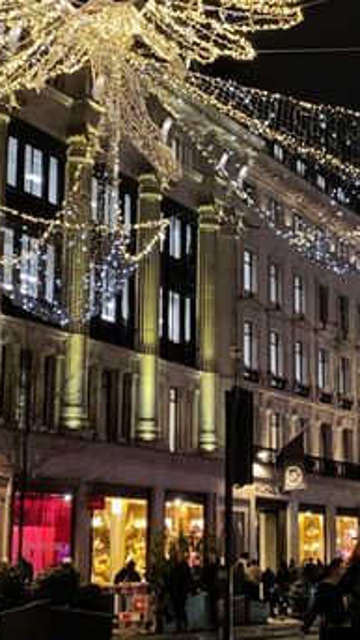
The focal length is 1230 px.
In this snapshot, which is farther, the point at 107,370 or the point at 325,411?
the point at 325,411

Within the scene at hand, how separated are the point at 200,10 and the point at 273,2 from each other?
3.04 ft

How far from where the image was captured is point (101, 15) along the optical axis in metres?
13.9

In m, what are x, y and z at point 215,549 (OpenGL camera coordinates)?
(0.95, -6.09, -32.84)

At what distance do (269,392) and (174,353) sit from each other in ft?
26.3

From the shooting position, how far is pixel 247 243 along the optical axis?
50417 millimetres

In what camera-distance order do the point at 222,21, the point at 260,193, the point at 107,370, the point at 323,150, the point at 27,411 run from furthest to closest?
the point at 260,193 → the point at 107,370 → the point at 27,411 → the point at 323,150 → the point at 222,21

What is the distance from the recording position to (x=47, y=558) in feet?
120

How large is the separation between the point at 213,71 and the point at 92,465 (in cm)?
1767

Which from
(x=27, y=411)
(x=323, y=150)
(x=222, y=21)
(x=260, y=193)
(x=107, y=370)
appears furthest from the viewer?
(x=260, y=193)

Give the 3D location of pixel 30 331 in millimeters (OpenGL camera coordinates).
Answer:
(-4362, -316, -36149)

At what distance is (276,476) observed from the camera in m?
50.4

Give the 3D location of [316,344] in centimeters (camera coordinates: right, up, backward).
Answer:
(629, -111, -5648)

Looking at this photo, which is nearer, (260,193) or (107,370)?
(107,370)

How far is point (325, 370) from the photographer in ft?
189

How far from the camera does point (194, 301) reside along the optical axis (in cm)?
4617

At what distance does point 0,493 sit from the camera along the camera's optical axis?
34258 mm

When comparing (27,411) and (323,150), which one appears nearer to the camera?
(323,150)

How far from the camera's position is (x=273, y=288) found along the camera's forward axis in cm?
5256

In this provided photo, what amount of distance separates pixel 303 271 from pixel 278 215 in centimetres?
429

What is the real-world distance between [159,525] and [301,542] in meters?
13.6

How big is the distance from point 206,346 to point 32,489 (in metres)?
12.3

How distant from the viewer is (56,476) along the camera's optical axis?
36458 millimetres
